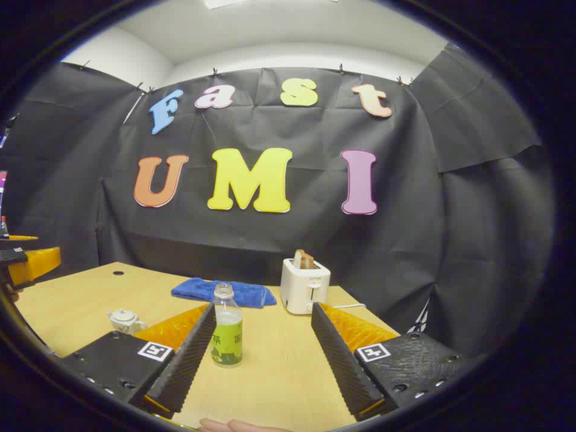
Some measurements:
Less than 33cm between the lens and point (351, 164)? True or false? False.
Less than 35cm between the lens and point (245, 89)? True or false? False.
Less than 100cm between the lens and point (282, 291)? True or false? True.
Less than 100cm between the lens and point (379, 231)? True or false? True.
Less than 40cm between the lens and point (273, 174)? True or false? False.
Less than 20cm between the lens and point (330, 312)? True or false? True.
